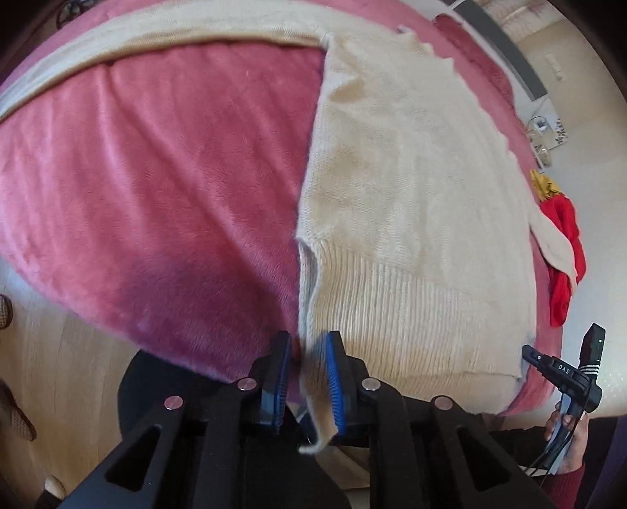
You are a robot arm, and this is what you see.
The photo places pixel (325,230) at a depth of 127 mm.
Measured from the camera, the farther of pixel (219,373) and pixel (348,150) is pixel (348,150).
Along the camera's viewing axis, the pink blanket at (156,188) is 101 mm out.
From the viewpoint of this photo, pixel (289,304) is 121 mm away.
